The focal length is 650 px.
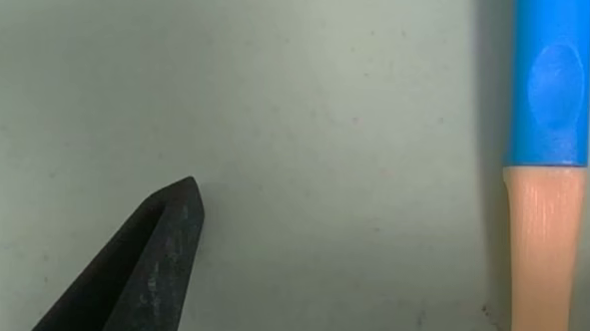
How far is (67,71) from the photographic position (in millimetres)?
138

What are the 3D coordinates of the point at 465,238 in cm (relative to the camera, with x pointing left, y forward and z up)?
(-3.3, 12.2, -1.4)

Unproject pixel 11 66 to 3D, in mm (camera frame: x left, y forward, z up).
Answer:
(56, 140, 19)

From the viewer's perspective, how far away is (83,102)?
0.137 metres

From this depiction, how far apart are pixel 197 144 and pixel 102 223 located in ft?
0.081

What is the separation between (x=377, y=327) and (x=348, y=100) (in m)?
0.045

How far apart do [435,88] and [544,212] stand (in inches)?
1.31

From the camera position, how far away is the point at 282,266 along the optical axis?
0.127m

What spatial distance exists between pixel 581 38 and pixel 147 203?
8.0cm

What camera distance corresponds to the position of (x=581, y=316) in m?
0.116

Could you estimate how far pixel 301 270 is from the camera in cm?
12.6

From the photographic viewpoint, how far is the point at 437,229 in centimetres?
12.3

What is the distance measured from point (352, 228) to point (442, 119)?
0.028m

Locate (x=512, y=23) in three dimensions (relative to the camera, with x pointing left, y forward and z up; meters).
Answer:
(-0.043, 0.125, 0.028)

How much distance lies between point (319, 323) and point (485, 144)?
0.048 m

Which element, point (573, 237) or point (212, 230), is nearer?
point (573, 237)

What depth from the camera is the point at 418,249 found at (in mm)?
123

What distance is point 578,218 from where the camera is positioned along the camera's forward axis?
10.9cm

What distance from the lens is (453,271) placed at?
0.398ft
